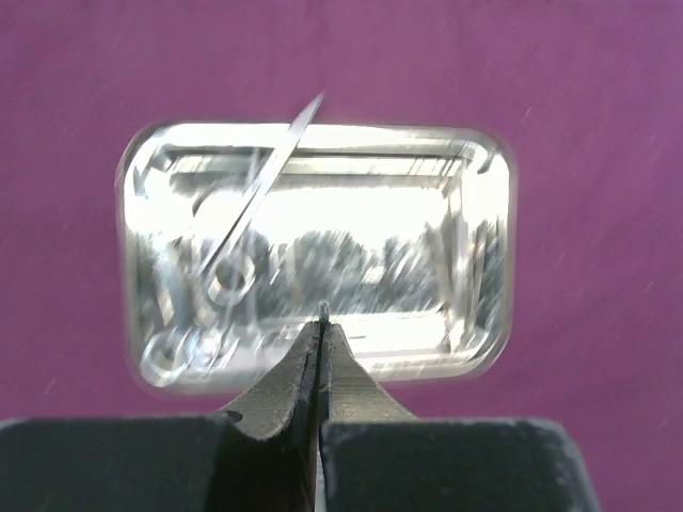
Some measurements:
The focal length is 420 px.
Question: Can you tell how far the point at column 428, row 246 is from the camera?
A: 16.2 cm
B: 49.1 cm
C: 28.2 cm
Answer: C

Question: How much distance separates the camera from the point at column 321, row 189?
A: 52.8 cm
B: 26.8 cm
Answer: B

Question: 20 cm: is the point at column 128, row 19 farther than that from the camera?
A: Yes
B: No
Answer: A

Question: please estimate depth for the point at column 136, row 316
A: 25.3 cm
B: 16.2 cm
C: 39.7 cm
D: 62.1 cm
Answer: A

